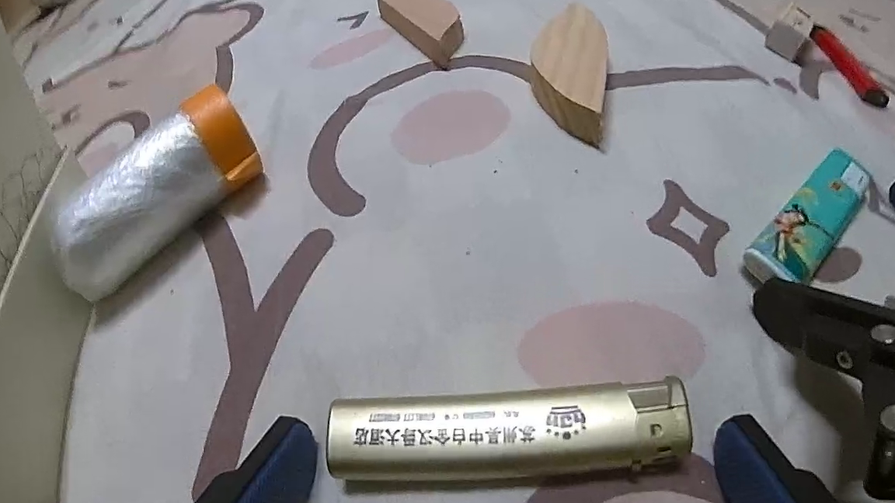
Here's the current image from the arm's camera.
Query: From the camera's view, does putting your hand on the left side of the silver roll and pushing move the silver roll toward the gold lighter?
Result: yes
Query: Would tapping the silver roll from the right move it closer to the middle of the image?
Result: no
